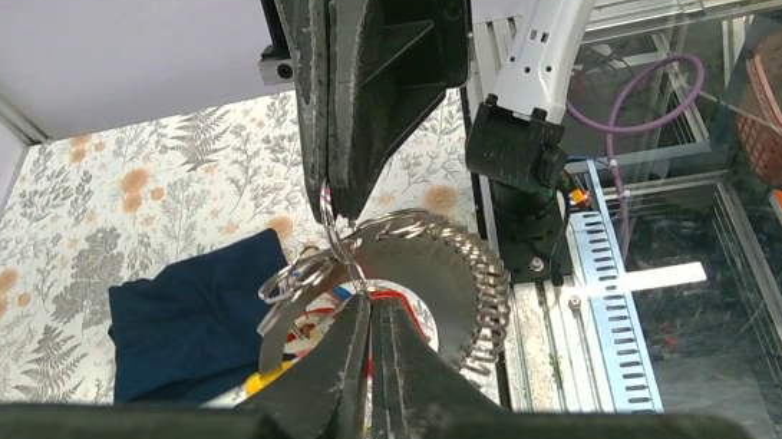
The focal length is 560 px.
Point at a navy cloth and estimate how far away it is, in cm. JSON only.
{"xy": [182, 332], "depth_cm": 60.9}
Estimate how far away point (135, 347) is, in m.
0.61
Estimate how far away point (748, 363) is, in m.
0.48
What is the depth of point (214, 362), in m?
0.59
